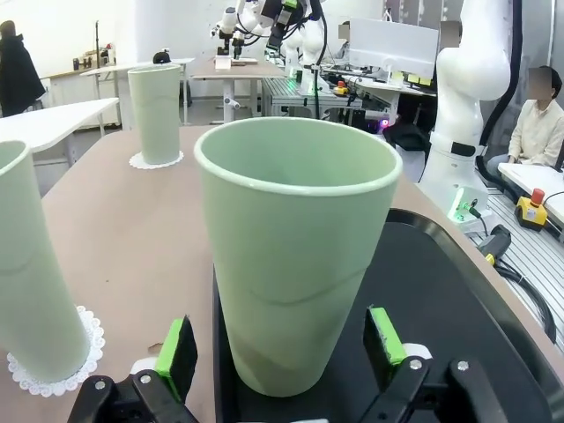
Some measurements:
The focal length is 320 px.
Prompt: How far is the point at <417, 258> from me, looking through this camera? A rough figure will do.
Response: About 0.3 m

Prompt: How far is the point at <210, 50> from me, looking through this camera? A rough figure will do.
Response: About 4.2 m

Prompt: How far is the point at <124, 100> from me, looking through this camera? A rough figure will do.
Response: About 3.2 m

